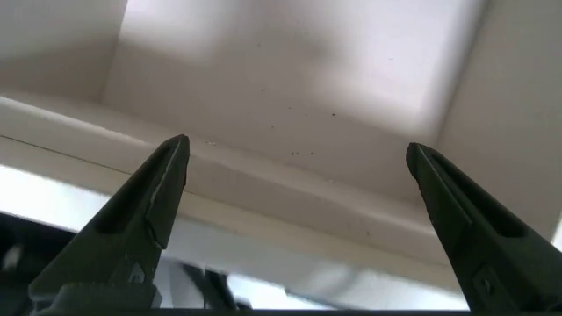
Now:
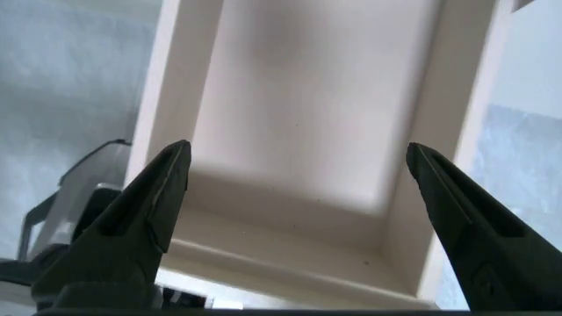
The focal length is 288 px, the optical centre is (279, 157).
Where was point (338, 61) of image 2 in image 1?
[344, 12]
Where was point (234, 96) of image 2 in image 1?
[172, 50]
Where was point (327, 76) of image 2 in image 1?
[325, 35]
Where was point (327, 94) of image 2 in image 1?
[322, 64]
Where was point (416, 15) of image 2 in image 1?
out of view
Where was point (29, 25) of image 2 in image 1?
out of view
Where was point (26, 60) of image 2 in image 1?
out of view
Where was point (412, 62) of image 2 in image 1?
[451, 31]
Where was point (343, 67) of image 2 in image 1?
[351, 23]
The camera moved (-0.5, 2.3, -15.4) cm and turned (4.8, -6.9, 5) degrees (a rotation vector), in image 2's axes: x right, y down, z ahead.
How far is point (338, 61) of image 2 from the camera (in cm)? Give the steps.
Same point in image 1: (344, 12)
Lens distortion: small
Corrected for the turn = (344, 12) rotated by (-4.8, 6.9, -5) degrees = (366, 31)
Disparity in y = 31 - 61 = -30 px
Pixels from centre = 31 - 157 = -126 px
Depth = (focal length * move down - pixels from centre * move ahead) / disparity = (288 * 2.3 - (-126) * (-15.4)) / (-30) = (662.4 - 1940.4) / (-30) = -1278 / (-30) = 42.6 cm
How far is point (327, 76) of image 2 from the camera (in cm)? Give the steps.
Same point in image 1: (325, 35)
Lens distortion: small
Corrected for the turn = (325, 35) rotated by (-4.8, 6.9, -5) degrees = (349, 55)
Disparity in x = 349 - 327 = 22 px
Pixels from centre = 349 - 279 = 70 px
Depth = (focal length * move right - pixels from centre * move ahead) / disparity = (288 * (-0.5) - 70 * (-15.4)) / 22 = (-144 - (-1078)) / 22 = 934 / 22 = 42.5 cm
